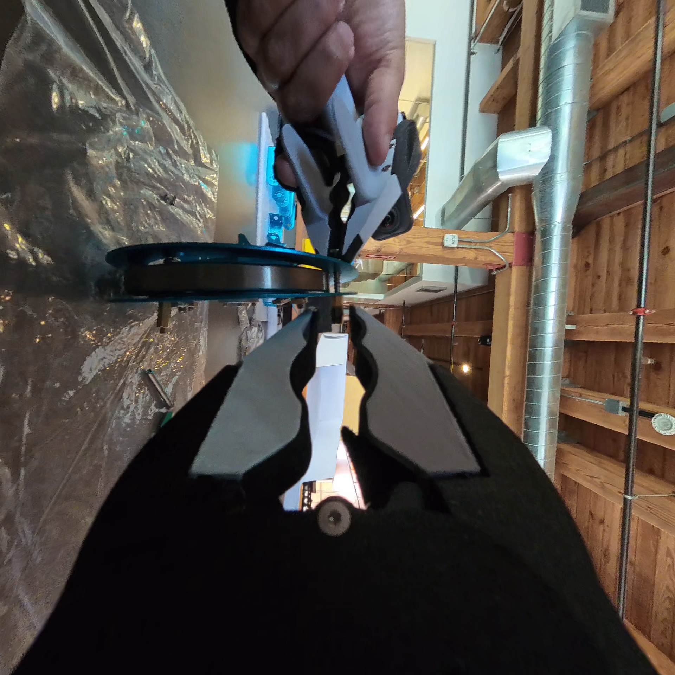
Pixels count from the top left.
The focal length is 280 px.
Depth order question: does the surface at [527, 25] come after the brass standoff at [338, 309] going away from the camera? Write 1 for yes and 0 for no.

1

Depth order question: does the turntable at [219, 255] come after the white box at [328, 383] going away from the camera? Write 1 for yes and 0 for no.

0

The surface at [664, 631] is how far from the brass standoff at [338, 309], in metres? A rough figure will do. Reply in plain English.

From the brass standoff at [338, 309] to the surface at [664, 631] it is 3.68 metres.

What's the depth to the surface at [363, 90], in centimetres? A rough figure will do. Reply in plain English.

The camera sees the surface at [363, 90] at a depth of 17 centimetres.

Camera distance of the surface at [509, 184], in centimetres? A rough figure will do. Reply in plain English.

From the viewpoint of this photo, the surface at [509, 184] is 271 centimetres away.

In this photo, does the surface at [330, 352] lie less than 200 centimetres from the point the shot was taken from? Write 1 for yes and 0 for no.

1

